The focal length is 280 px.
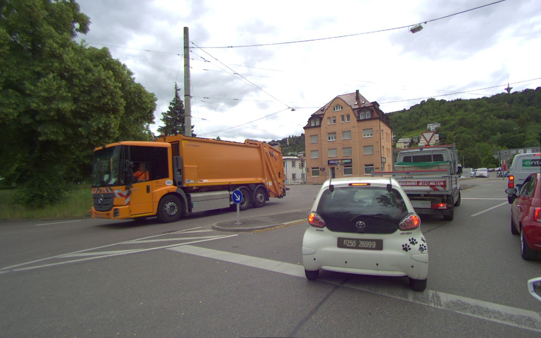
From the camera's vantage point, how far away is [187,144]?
10980mm

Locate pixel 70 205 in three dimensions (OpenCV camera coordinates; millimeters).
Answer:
(-10737, 1757, 14704)

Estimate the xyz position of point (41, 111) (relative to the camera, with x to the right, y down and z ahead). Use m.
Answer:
(-11.20, -2.77, 13.48)

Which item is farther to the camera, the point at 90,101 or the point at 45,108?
the point at 90,101

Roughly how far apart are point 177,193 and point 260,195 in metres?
4.99

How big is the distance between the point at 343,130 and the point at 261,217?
49.6 metres

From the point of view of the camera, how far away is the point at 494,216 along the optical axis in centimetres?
856

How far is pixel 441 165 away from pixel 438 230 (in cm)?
301

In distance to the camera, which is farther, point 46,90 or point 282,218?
point 46,90

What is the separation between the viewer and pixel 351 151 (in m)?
54.5

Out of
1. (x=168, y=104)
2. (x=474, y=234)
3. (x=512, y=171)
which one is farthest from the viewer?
(x=168, y=104)

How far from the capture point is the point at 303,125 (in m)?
60.1

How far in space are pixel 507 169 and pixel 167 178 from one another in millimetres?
11448

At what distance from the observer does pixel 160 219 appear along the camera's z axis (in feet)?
33.5

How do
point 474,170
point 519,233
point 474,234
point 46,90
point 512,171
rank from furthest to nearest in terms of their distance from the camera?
point 474,170
point 46,90
point 512,171
point 474,234
point 519,233

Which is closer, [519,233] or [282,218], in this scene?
[519,233]

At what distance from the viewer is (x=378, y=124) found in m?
53.5

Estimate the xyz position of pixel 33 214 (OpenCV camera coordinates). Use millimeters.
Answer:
(-11629, 2009, 13477)

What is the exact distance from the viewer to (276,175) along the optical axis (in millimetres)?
15659

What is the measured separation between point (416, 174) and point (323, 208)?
7345 mm

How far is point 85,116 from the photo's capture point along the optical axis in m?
15.8

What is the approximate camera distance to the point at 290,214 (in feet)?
31.5

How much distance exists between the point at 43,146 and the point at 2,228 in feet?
28.7
